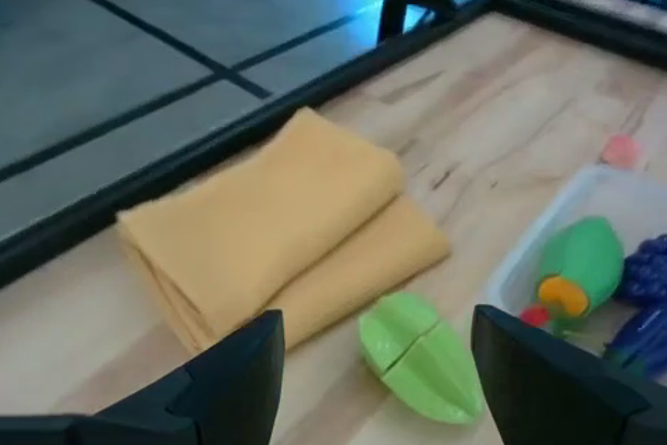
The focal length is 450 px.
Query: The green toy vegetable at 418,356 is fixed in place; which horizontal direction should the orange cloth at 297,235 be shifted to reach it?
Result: Right
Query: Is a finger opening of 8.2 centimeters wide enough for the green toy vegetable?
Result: Yes
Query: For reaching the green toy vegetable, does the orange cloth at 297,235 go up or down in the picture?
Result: Down
